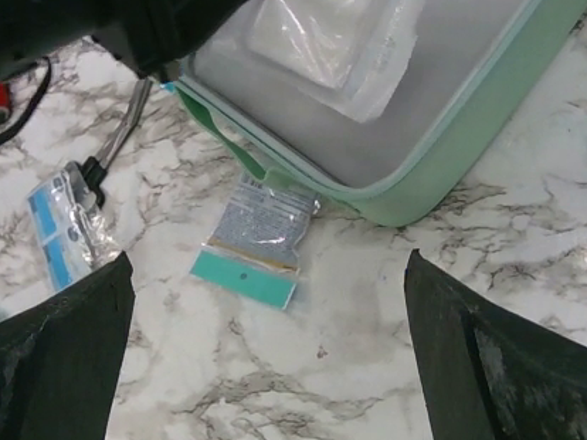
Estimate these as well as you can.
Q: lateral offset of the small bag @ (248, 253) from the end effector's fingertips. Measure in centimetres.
2.2 to the left
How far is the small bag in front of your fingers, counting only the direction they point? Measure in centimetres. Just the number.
14.0
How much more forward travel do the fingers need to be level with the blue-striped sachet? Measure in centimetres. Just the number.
21.4
